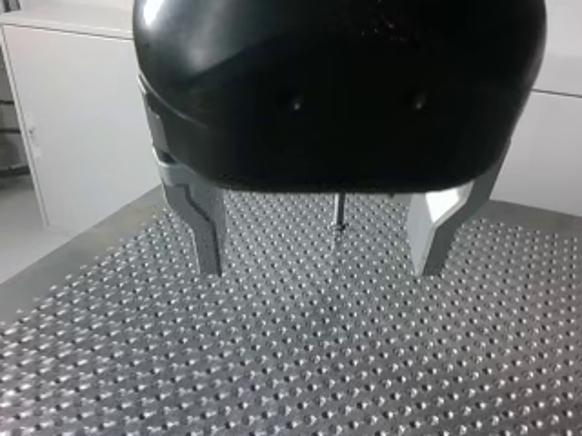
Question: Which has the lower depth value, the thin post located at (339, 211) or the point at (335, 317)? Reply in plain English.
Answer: Checking the thin post located at (339, 211) against the point at (335, 317), the one with less depth is the point at (335, 317).

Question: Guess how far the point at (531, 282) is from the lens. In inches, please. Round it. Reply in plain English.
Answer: In camera coordinates, the point at (531, 282) has a depth of 22 in.

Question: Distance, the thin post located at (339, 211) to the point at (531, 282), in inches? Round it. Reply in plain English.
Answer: A straight line from the thin post located at (339, 211) to the point at (531, 282) would be 8 in long.

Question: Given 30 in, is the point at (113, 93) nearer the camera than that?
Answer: no

